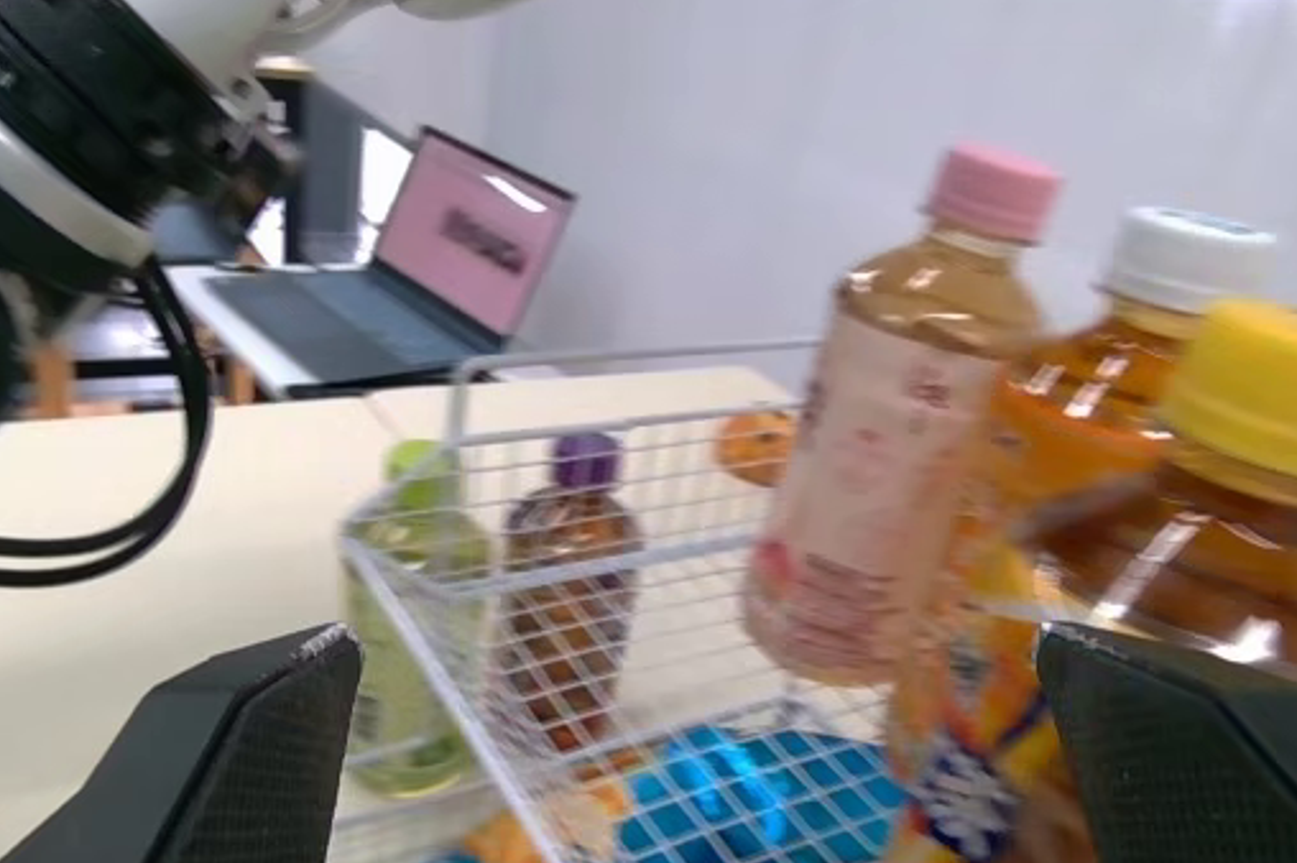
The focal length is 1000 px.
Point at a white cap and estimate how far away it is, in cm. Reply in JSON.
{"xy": [1175, 259], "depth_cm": 20.3}
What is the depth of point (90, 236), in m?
0.245
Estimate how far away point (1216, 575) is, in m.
0.135
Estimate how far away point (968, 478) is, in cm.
24.2
